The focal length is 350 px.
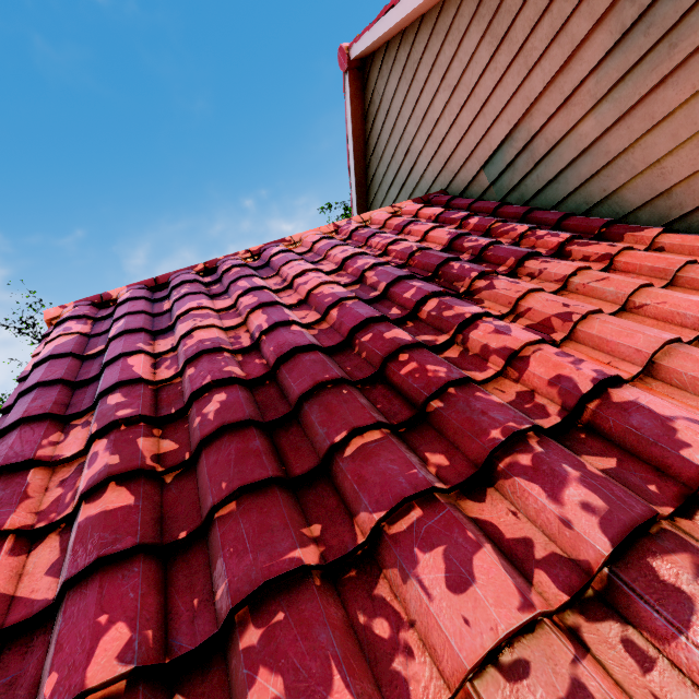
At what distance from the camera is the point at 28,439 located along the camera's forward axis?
2.00 meters

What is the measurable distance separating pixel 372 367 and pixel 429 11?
4.88 meters

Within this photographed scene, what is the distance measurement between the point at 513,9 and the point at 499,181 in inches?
62.3

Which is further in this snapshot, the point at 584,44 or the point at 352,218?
the point at 352,218

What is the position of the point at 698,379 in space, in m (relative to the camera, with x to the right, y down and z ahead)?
(1.62, 0.14, 1.62)

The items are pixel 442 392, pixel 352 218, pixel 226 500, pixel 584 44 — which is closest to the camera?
pixel 226 500

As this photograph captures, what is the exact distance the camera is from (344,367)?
2.21m

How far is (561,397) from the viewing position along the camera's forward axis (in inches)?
66.0

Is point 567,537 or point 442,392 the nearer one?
point 567,537

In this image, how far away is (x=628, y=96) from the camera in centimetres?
293

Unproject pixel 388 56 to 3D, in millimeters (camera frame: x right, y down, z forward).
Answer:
(582, -4402, 5246)

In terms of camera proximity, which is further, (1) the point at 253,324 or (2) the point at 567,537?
(1) the point at 253,324

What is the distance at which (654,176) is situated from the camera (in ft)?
9.77

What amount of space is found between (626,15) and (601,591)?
4.02 m

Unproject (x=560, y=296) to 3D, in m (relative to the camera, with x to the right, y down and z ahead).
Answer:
(1.53, -0.38, 2.53)

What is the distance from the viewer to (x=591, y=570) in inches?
43.4

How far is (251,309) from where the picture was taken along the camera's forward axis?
2.92 metres

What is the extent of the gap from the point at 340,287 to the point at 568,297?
173 cm

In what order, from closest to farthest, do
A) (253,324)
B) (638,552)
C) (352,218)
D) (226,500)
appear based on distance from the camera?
(638,552)
(226,500)
(253,324)
(352,218)

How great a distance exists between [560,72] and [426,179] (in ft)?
7.72

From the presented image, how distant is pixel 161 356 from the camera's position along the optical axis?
272 centimetres

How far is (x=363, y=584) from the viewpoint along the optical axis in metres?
1.22

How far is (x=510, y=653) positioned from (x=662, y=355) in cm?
163
